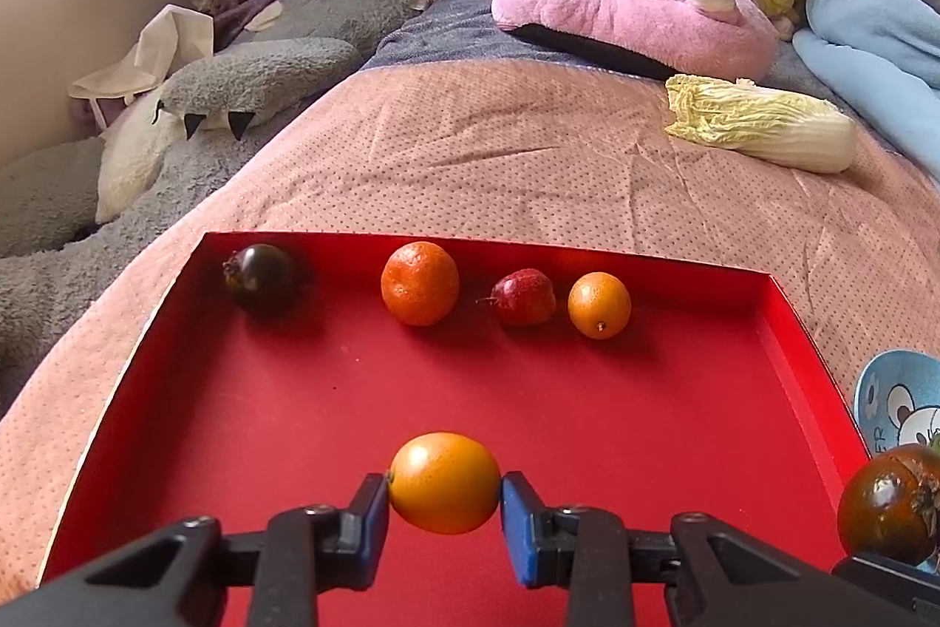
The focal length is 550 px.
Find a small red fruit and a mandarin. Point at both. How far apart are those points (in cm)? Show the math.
Small red fruit: at (523, 297), depth ≈ 27.0 cm
Mandarin: at (420, 282), depth ≈ 26.1 cm
Offset in the image plane ≈ 5.1 cm
Depth offset = 27.0 - 26.1 = 0.9 cm
Distance = √(offset in the image plane² + depth offset²) = √(5.1² + 0.9²) = 5.2 cm
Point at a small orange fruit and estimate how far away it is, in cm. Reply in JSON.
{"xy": [445, 483], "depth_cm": 14.0}
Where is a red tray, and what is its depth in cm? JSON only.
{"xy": [300, 408], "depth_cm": 24.2}
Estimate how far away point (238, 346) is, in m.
0.265
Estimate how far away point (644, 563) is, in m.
0.091
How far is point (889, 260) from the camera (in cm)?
35.5
